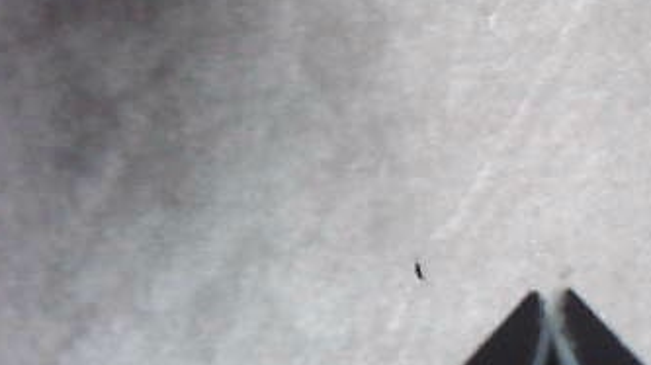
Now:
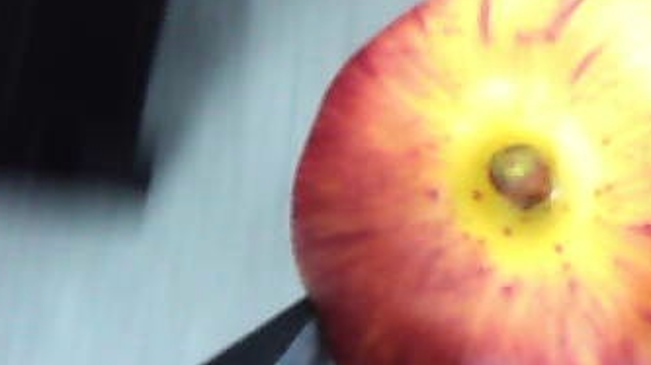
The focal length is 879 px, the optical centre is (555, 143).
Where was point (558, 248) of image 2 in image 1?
out of view
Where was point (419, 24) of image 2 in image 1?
out of view
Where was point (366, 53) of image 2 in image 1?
out of view
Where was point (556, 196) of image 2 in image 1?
out of view
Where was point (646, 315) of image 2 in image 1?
out of view
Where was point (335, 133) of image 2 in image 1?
out of view
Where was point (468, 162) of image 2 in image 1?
out of view
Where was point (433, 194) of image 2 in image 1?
out of view
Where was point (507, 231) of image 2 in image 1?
out of view
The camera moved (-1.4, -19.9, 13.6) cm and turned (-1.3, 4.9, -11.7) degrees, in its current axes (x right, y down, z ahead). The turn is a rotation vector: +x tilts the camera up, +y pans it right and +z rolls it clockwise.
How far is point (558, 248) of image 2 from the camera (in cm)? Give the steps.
Same point in image 1: out of view, so can't triangulate
Estimated depth ~ 10.1 cm
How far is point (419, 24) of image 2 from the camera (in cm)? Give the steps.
Same point in image 1: out of view, so can't triangulate
Estimated depth ~ 11.4 cm
